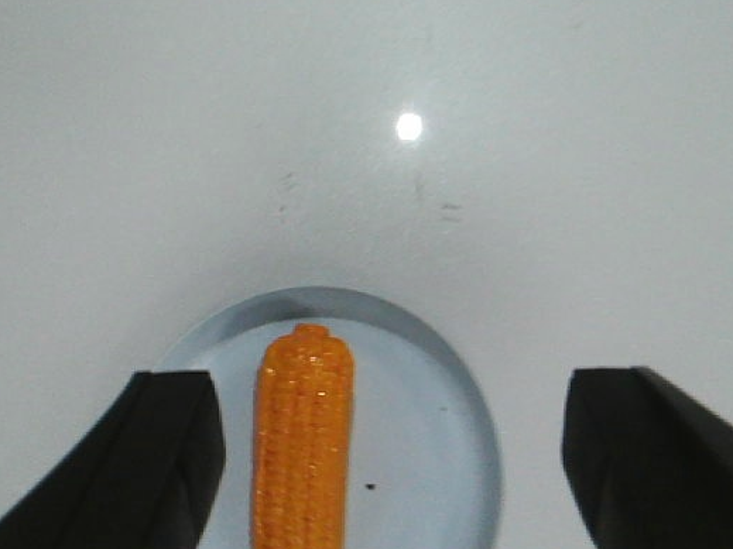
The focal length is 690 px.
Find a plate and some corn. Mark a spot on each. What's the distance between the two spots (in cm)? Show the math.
Plate: pixel (425, 477), depth ≈ 33.0 cm
Corn: pixel (305, 376), depth ≈ 30.3 cm
Offset across the image ≈ 7.6 cm
Depth offset = 33.0 - 30.3 = 2.7 cm
Straight-line distance = √(offset across the image² + depth offset²) = √(7.6² + 2.7²) = 8.1 cm
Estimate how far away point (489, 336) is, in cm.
35.1
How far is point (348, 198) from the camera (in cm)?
37.5
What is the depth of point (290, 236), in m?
0.37
